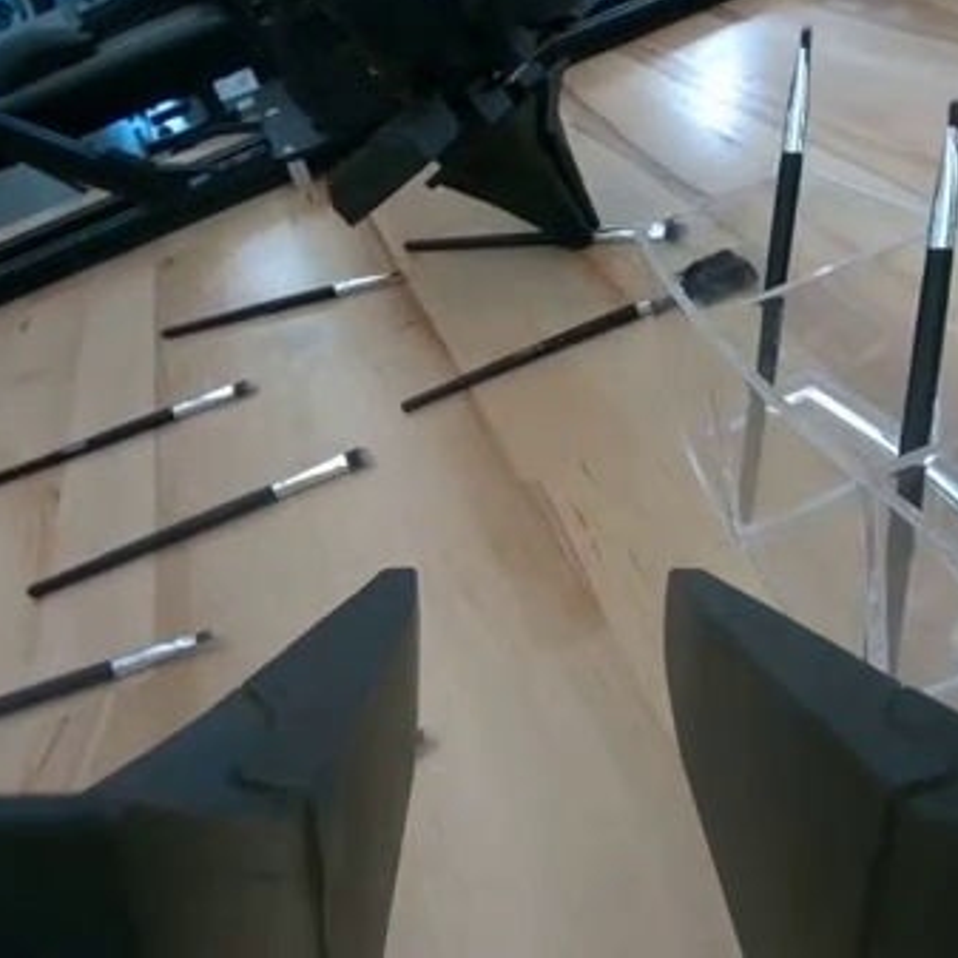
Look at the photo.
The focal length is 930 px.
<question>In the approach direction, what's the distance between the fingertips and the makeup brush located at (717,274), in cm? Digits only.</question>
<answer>29.1</answer>
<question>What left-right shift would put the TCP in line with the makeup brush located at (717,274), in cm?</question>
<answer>right: 9.6</answer>
